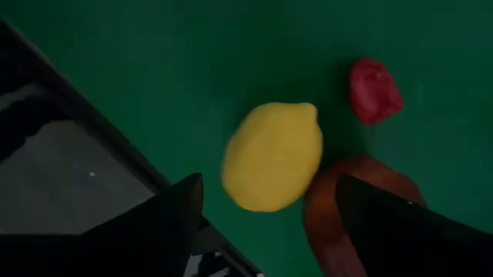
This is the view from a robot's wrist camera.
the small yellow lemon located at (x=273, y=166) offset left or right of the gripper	Right by 0.002 m
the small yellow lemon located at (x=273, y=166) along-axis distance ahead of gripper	0.018 m
